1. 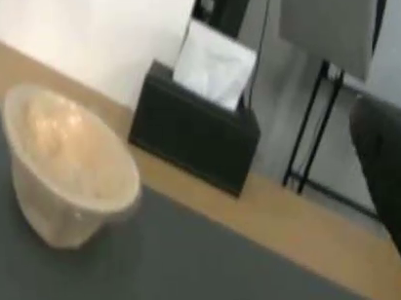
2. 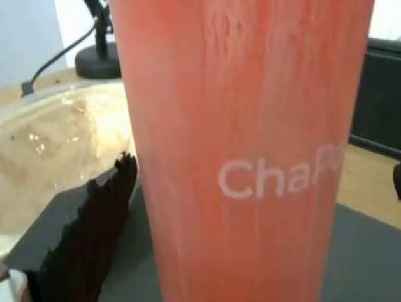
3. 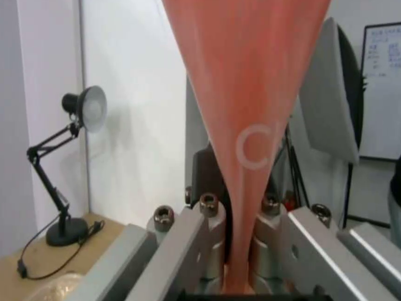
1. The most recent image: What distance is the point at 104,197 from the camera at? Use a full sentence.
The estimated depth of the point at 104,197 from the camera is 1.05 meters.
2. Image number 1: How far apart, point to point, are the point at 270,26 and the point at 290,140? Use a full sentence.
A string stretched from the point at 270,26 to the point at 290,140 would measure 0.60 meters.
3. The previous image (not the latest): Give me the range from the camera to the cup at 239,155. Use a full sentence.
The cup at 239,155 has a depth from the camera of 0.08 meters.
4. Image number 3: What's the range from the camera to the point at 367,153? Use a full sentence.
Looking through the camera, the point at 367,153 is about 2.24 meters away.
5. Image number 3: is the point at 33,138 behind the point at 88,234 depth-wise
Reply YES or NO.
YES
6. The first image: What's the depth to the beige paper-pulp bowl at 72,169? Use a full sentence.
The z-distance from the camera to the beige paper-pulp bowl at 72,169 is 0.55 meters.
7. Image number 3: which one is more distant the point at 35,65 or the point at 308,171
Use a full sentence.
In terms of distance to the camera, between the point at 35,65 and the point at 308,171 the larger belongs to the point at 308,171.
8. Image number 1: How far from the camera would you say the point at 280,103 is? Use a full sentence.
The distance from the camera to the point at 280,103 comes out to 3.30 meters.
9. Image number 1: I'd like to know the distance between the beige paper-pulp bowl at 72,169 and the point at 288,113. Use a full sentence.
The straight-line distance between the beige paper-pulp bowl at 72,169 and the point at 288,113 is 2.86 meters.
